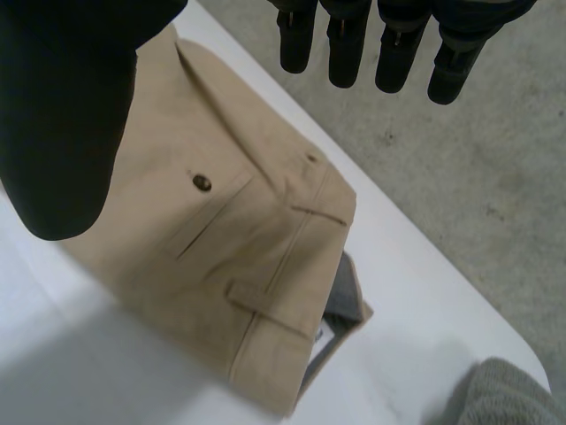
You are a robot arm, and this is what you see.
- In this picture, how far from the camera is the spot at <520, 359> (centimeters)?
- 52.3 cm
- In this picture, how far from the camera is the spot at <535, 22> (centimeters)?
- 47.4 cm
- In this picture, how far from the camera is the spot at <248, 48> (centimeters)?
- 69.4 cm
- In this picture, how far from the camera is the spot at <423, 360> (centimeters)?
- 36.0 cm
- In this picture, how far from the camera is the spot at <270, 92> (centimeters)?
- 63.7 cm
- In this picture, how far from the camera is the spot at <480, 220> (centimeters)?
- 57.2 cm
